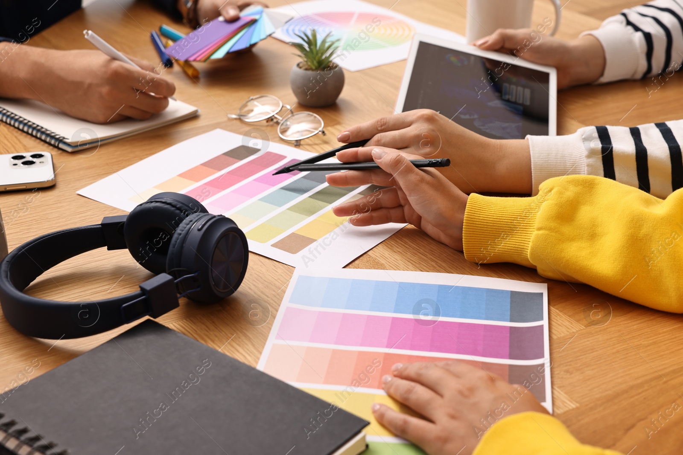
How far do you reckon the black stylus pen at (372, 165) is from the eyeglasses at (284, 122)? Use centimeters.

~17.8 cm

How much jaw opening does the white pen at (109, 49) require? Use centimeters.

~1.1 cm

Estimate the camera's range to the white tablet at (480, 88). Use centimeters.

~96.7 cm

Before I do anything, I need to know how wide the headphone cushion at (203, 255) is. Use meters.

~0.070 m

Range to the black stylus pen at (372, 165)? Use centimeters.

~80.2 cm

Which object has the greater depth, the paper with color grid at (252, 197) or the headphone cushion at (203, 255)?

the paper with color grid

